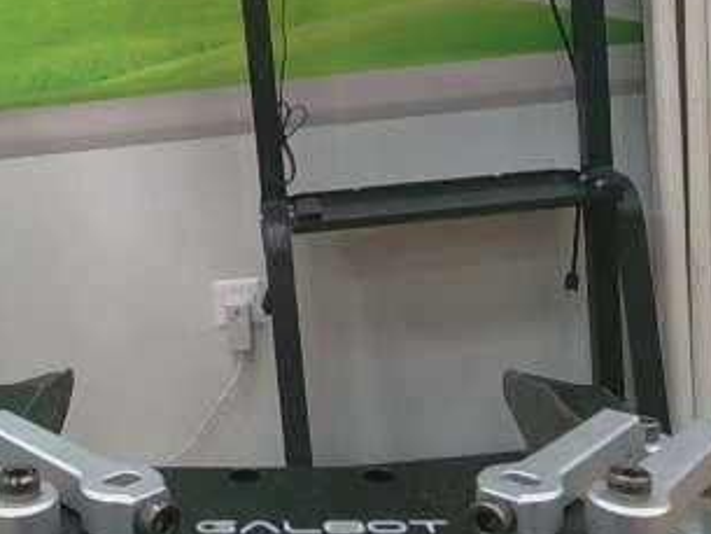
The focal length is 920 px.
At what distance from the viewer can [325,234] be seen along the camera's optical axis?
1620mm

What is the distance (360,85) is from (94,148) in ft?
1.571

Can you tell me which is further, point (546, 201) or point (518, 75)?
point (518, 75)

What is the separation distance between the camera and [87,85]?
1.535 m

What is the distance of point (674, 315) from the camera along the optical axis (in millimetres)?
1538

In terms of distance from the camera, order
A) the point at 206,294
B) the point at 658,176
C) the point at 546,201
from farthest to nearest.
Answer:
the point at 206,294
the point at 658,176
the point at 546,201

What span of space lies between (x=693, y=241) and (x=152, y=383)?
95.1 centimetres

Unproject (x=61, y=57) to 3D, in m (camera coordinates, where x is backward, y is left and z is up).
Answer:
(-1.521, 0.512, 0.366)

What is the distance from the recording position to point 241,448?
5.612 feet

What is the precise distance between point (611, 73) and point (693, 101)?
0.565ft

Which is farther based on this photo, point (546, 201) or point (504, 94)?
point (504, 94)

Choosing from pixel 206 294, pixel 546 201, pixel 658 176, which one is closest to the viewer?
pixel 546 201

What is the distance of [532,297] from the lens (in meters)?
1.671

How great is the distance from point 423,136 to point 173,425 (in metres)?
0.697

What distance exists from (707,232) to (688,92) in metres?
0.222

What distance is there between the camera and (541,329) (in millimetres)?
1687

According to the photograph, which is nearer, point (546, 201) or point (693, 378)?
point (546, 201)

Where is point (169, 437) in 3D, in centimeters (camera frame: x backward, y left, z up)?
(-170.0, 34.8, -31.3)

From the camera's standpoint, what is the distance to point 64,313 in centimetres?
163.4

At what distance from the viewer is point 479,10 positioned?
1.544 m

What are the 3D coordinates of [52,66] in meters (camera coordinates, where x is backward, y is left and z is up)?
(-1.523, 0.529, 0.350)

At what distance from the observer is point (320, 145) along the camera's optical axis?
158.6cm

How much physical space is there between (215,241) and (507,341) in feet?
1.799
